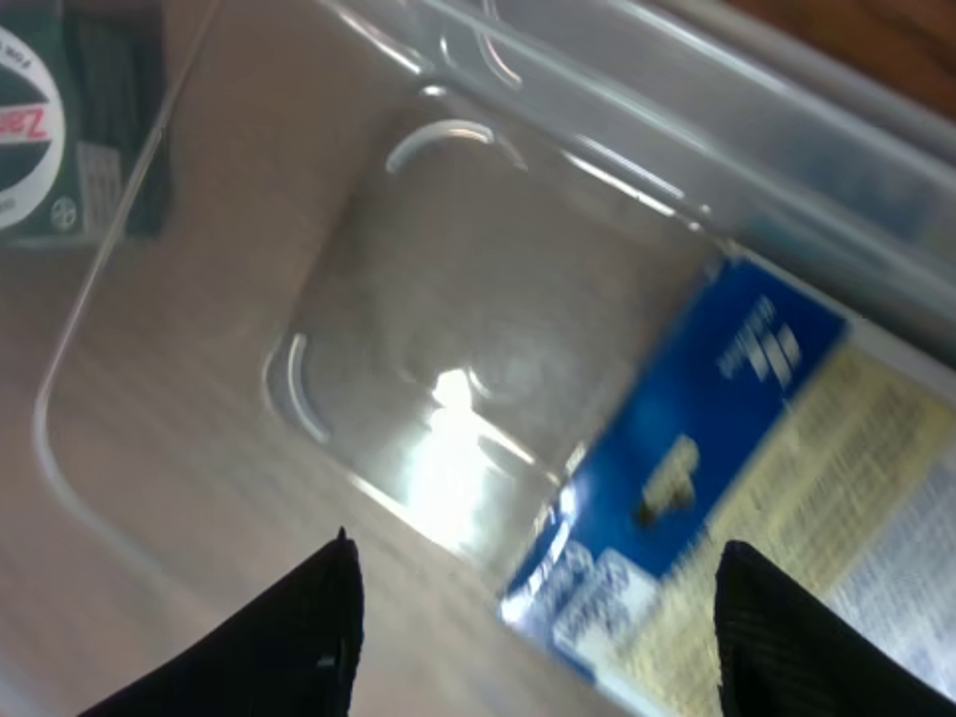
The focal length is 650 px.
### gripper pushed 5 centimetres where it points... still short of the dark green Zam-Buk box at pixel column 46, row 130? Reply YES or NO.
YES.

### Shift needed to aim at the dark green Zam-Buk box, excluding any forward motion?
Left by 13.4 centimetres and up by 5.5 centimetres.

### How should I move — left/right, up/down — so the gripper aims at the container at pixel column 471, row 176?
Left by 1.9 centimetres and up by 4.3 centimetres.

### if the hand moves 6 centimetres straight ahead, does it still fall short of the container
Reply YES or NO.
YES.

